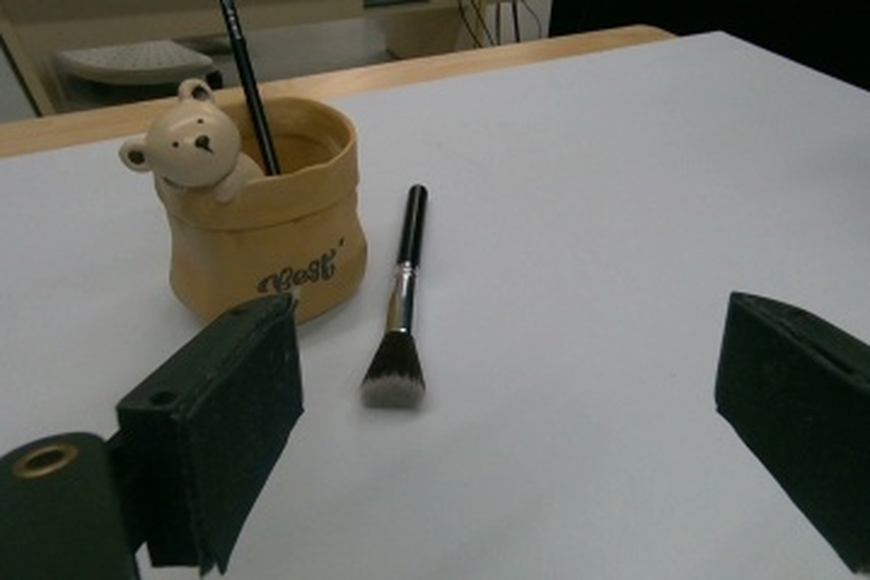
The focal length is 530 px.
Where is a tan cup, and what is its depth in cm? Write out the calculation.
Position in the image: (271, 242)
Edge pixels: (169, 220), (357, 203)
Apparent size = √((357 - 169)² + (220 - 203)²) = 189 px
Physical size ≈ 7.1 cm
Depth = focal length · physical size / apparent size = 530 · 7.1 / 189 = 19.9 cm
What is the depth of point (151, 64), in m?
1.60
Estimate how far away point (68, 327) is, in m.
0.23
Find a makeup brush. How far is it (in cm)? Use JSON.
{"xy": [392, 385], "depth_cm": 20.4}
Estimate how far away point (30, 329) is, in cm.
22.6
